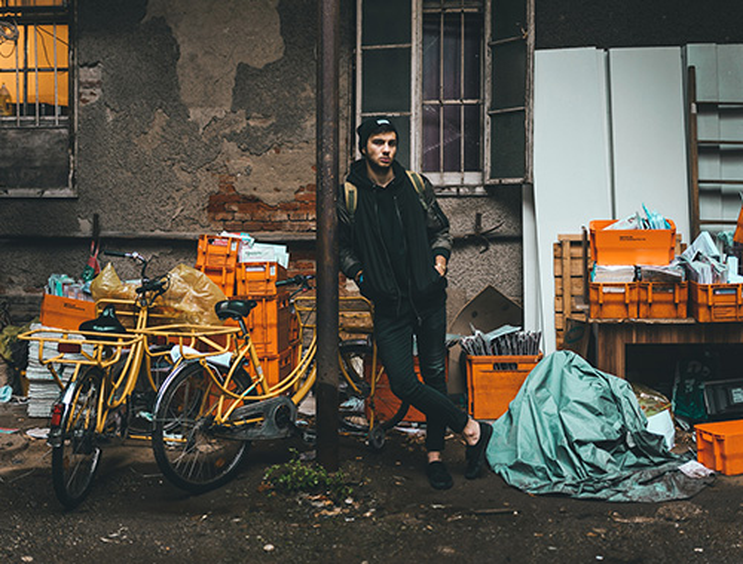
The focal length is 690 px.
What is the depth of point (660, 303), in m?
4.707
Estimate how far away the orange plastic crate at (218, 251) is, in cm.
533.6
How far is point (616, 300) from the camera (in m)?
4.725
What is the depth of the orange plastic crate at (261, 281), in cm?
528.5
